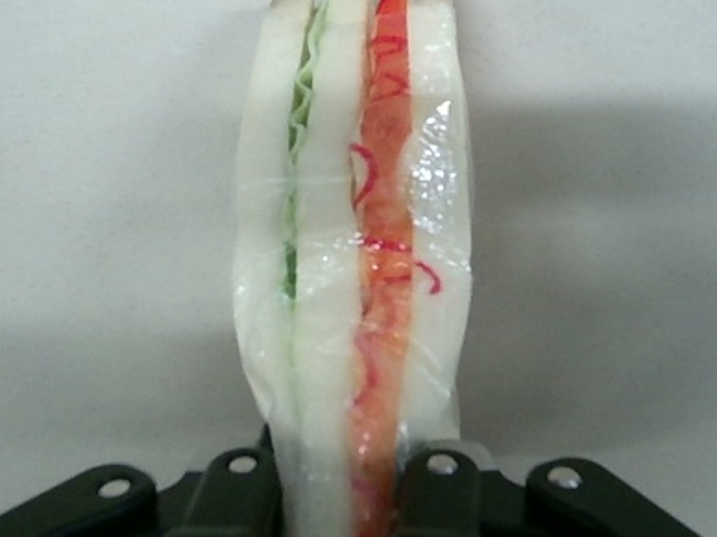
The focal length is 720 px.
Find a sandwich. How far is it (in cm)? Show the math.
Position in the image: (353, 261)
Endpoints: (231, 290), (470, 286)
Apparent size = √((470 − 231)² + (290 − 286)²) = 239 px
Real size ≈ 4.7 cm
Distance from the camera = focal length × real size / apparent size = 720 × 4.7 / 239 = 14.2 cm
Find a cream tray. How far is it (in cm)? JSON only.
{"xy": [695, 96], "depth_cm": 21.6}
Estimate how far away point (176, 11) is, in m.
0.207
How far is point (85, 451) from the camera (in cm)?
24.2
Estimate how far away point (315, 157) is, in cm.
15.1
